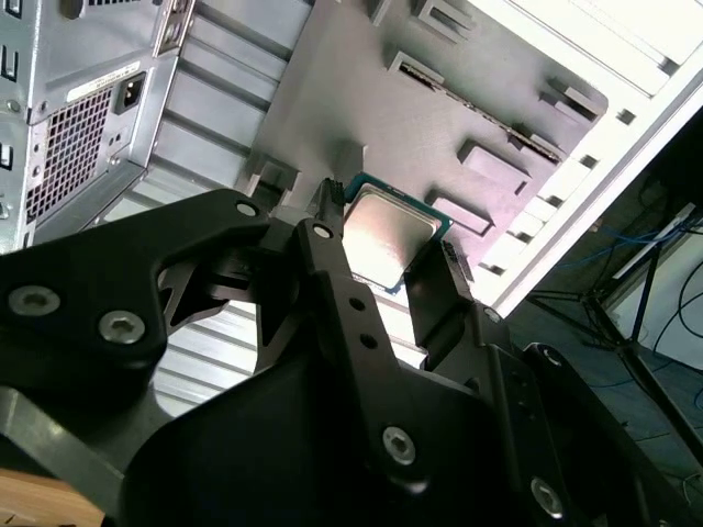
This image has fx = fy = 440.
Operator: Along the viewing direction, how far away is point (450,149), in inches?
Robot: 13.1 in, roughly.
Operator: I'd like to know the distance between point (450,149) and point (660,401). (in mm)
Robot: Approximately 1067 mm.
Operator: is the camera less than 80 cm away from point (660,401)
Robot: No.
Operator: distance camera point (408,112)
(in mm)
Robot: About 318 mm.
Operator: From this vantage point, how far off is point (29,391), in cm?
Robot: Roughly 6.1 cm.
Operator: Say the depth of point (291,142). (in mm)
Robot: I'd estimate 332 mm.
